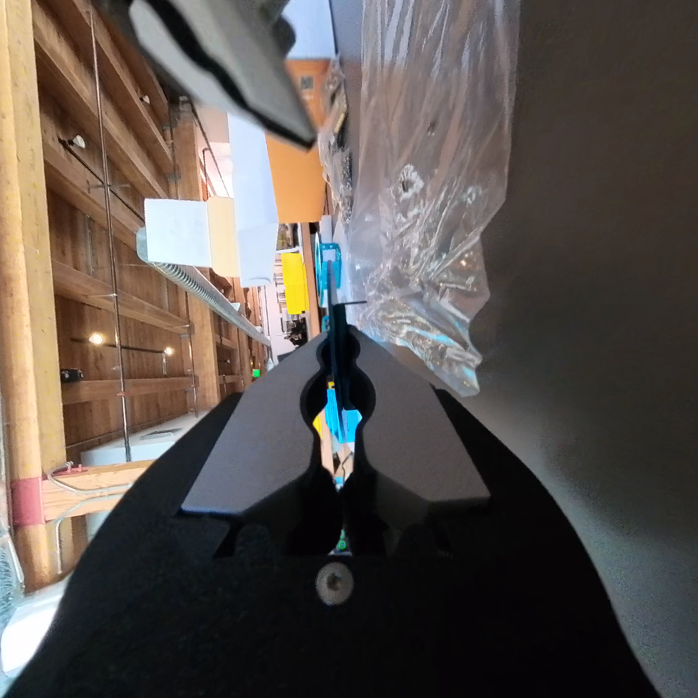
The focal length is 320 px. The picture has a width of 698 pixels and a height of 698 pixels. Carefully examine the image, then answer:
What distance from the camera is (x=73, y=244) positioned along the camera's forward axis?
391.4cm

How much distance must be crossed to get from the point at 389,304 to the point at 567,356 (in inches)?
5.56

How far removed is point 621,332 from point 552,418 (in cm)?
3.2

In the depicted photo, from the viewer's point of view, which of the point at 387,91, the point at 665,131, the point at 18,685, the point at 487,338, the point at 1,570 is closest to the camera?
the point at 18,685

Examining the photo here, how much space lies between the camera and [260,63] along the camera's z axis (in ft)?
0.420

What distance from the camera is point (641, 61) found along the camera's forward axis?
65mm

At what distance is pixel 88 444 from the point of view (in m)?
3.748

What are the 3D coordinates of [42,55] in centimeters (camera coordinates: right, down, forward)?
(-318.0, -301.9, 339.8)

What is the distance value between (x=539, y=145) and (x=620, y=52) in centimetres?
2.3

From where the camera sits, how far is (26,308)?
2.328 m

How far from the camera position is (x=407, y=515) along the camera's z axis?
66 millimetres

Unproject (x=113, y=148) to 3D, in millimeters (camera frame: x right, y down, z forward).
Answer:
(-3455, -2906, 4770)

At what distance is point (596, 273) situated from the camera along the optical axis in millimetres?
77

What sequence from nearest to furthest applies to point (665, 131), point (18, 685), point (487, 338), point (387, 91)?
1. point (18, 685)
2. point (665, 131)
3. point (487, 338)
4. point (387, 91)

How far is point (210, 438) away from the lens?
0.078 m

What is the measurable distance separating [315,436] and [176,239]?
140.7cm

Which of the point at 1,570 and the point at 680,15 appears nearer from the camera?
the point at 680,15

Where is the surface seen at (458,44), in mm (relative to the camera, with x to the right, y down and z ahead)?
(41, -113, 126)

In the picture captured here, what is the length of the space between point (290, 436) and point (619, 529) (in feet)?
0.265

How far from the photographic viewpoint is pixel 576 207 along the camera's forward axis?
81 millimetres

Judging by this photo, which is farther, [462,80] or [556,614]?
[462,80]

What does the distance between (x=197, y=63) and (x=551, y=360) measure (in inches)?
7.40

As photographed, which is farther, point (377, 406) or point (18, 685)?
point (377, 406)
